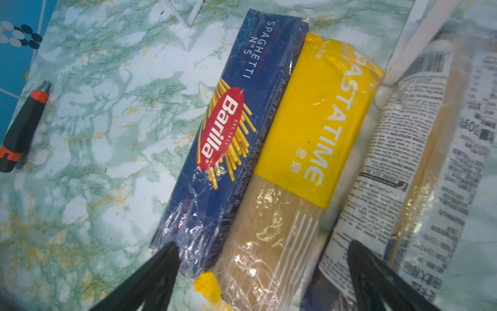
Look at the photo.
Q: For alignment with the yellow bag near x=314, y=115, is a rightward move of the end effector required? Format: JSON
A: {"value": true}
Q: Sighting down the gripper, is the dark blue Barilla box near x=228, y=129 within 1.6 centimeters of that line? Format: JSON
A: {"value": false}
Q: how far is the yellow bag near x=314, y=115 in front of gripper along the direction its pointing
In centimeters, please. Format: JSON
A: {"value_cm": 9.6}
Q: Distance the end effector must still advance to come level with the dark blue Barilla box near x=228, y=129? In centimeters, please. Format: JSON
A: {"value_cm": 10.0}
